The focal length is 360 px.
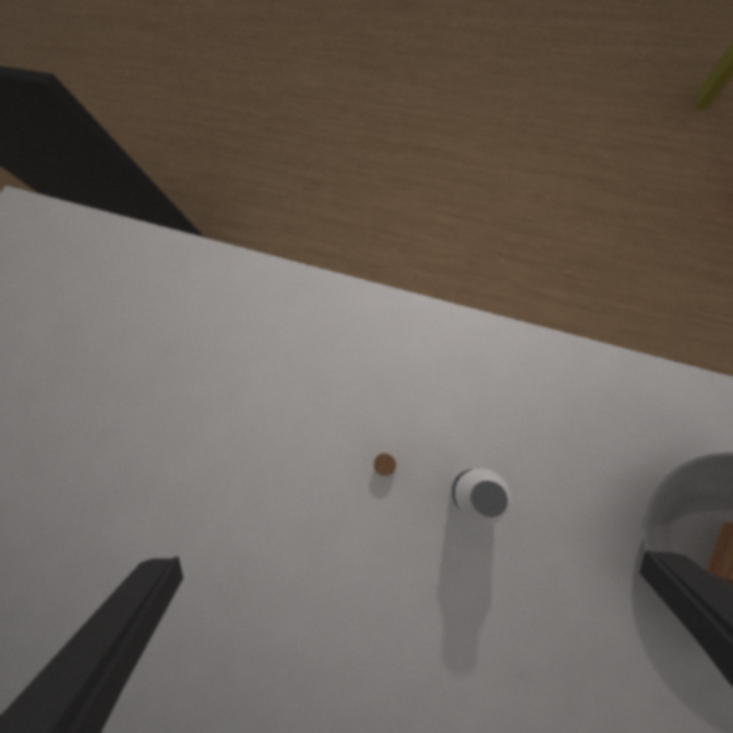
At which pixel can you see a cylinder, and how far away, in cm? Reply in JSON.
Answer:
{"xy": [385, 464], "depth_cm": 41.8}

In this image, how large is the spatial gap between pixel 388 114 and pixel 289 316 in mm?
1719

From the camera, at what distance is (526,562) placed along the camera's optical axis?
38.9cm

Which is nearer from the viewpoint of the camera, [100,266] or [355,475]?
[355,475]

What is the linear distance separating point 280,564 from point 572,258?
149.9 centimetres

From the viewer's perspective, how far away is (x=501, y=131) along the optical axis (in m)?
1.633

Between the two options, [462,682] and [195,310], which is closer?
[462,682]

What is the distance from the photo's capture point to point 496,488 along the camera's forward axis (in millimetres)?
311

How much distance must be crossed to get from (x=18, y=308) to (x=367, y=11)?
2415 mm

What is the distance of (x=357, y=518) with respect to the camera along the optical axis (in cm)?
42.6

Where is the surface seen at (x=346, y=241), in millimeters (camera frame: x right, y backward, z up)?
(-90, -1591, 555)

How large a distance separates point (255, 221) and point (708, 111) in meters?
2.006

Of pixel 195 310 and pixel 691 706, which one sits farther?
pixel 195 310

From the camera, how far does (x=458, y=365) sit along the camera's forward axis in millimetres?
460

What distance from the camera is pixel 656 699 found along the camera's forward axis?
1.121ft

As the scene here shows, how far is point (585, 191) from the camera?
148.5cm

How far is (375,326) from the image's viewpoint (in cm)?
49.2

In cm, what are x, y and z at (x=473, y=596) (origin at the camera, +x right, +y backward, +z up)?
(11.5, -38.7, -24.8)

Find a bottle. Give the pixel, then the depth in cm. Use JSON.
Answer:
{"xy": [481, 495], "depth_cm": 31.1}
